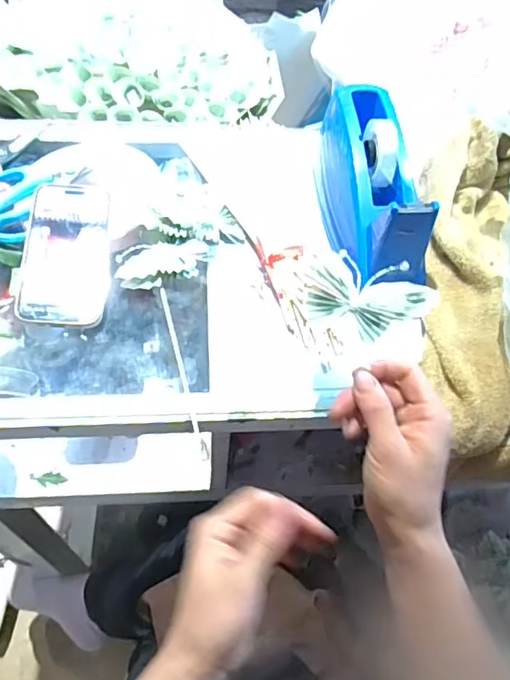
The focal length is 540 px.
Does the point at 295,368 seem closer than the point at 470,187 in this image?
Yes

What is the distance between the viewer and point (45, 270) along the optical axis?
484 mm

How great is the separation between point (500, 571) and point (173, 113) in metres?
0.797

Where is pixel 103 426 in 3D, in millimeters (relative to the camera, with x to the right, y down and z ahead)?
(-124, 71, 439)

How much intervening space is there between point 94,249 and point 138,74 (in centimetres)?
44.8

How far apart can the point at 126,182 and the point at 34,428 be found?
0.267m

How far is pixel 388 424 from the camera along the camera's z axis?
1.158 feet

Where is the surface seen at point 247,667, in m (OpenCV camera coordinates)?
(-0.007, 0.298, 0.487)

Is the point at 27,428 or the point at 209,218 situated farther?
the point at 209,218

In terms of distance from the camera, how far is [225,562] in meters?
0.335

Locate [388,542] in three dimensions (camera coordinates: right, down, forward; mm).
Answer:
(91, 137, 363)

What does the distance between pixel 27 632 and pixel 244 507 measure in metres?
0.889

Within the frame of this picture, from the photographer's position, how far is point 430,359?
0.458m

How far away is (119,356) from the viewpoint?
464mm

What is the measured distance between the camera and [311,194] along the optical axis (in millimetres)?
607

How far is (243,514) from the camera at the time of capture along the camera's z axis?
13.74 inches

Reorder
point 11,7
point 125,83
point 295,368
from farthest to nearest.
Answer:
point 11,7 → point 125,83 → point 295,368

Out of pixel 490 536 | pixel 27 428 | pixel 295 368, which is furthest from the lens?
pixel 490 536

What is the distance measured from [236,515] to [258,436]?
0.246 metres

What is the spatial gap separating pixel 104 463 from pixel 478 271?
426 millimetres

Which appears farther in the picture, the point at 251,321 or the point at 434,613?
the point at 251,321

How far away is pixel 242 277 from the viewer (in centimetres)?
51.9

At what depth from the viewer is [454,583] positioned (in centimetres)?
35.7
